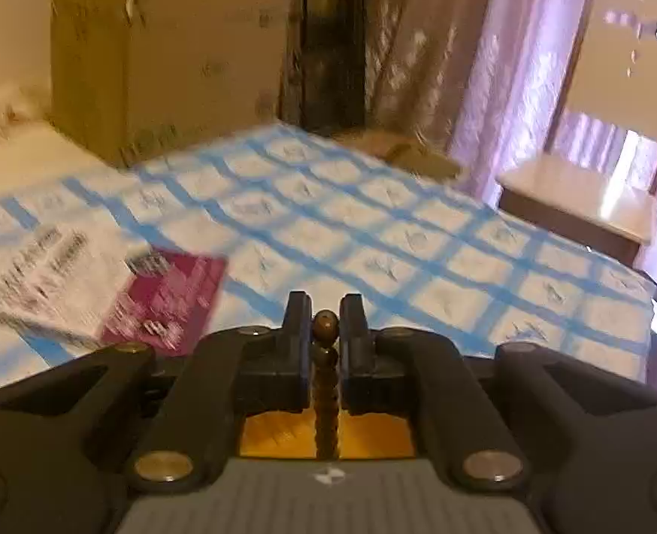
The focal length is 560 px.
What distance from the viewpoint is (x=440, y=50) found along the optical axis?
1.746 metres

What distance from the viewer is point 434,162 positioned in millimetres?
1758

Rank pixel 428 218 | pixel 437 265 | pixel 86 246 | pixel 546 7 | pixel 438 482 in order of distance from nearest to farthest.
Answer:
pixel 438 482, pixel 86 246, pixel 437 265, pixel 428 218, pixel 546 7

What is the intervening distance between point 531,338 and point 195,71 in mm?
682

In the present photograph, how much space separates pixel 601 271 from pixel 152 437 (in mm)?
877

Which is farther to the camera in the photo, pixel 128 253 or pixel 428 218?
pixel 428 218

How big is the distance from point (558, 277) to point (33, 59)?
1.179 meters

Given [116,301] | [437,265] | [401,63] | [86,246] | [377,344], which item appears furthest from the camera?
[401,63]

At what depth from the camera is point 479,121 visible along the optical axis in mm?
1694

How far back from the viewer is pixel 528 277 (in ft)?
2.561

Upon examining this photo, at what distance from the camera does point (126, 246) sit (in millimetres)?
661

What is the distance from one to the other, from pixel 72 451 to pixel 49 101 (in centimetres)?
121.2

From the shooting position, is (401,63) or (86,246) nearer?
(86,246)

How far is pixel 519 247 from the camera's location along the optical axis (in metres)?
0.856

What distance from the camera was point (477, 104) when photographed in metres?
1.674

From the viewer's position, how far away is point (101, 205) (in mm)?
760

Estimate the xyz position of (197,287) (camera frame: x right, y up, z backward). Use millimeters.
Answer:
(-147, -25, -621)

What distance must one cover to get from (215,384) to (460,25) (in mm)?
1830

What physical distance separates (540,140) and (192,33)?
3.777ft

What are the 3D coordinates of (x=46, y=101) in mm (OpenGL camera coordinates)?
(-612, 337, -1065)

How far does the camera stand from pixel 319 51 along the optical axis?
5.676 feet

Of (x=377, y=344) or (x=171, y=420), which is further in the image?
(x=377, y=344)

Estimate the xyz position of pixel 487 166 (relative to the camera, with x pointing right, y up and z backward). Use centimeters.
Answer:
(51.4, 31.4, -174.0)
